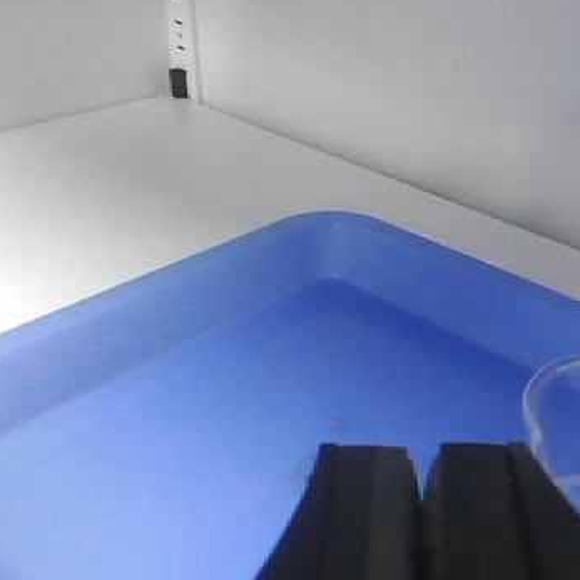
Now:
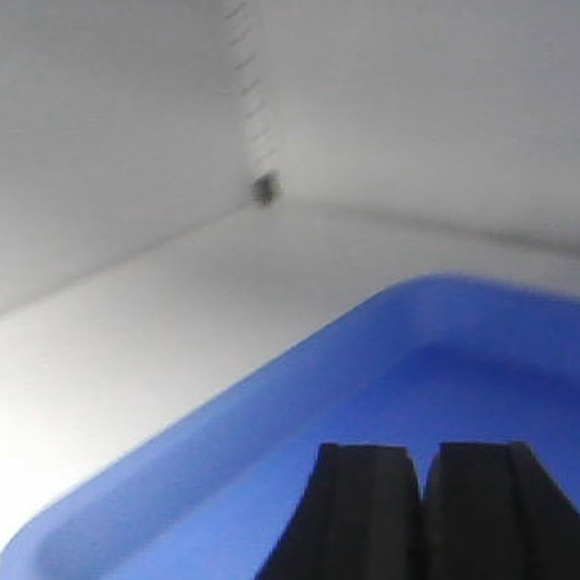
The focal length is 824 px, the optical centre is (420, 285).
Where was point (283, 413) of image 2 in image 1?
[161, 328]
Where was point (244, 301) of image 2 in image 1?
[134, 199]
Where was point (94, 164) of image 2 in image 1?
out of view
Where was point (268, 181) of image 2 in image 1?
[179, 74]
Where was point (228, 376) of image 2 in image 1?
[104, 277]
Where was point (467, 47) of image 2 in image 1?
out of view
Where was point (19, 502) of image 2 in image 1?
out of view
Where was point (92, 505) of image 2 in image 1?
out of view
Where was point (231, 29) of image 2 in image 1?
out of view
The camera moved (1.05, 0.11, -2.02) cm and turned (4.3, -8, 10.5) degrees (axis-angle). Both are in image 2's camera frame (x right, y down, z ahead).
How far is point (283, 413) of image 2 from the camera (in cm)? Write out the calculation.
In image 1: (161, 328)
Lens distortion: small
With the camera's turn undone = (161, 328) rotated by (-4.3, 8, -10.5) degrees = (298, 423)
Parallax in x = 298 − 283 = 15 px
Pixels from centre = 298 − 420 = -122 px
Depth = (focal length × move right − pixels from centre × move ahead) / parallax = (824 × 1.05 − (-122) × (-2.02)) / 15 = (865.2 − 246.44) / 15 = 618.76 / 15 = 41.3 cm
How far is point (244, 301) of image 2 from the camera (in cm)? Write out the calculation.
In image 1: (134, 199)
Lens distortion: small
With the camera's turn undone = (134, 199) rotated by (-4.3, 8, -10.5) degrees = (253, 304)
Parallax in x = 253 − 244 = 9 px, too small to triangulate
Depth by eye ≈ 57.2 cm
